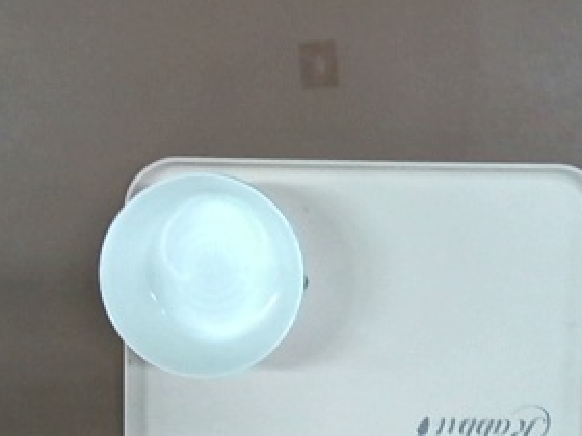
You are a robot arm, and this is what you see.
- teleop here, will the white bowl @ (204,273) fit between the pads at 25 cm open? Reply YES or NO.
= YES.
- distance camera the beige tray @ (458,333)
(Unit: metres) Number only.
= 0.516
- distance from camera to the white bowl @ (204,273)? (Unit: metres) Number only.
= 0.505
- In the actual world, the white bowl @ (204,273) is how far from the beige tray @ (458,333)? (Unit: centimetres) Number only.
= 16.6
